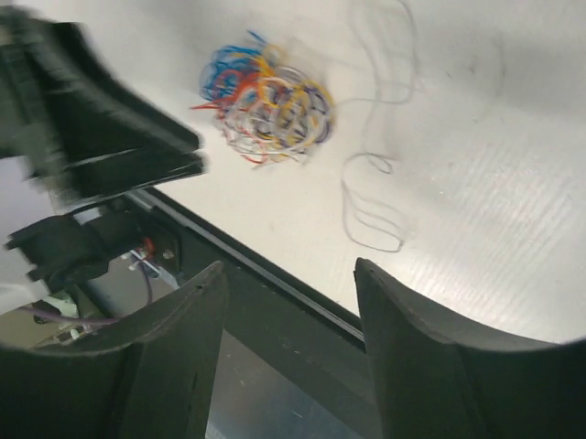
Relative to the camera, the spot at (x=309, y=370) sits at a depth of 42.7 centimeters.
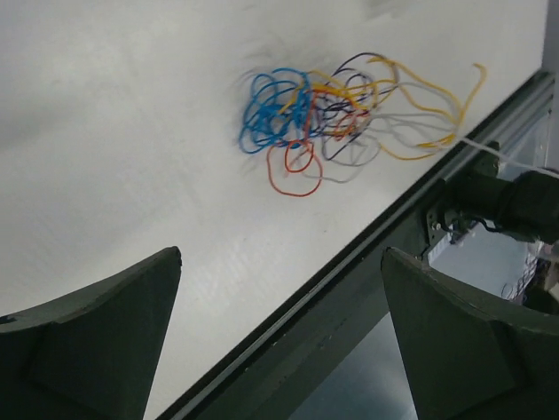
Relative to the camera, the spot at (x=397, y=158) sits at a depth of 42.2 centimeters.
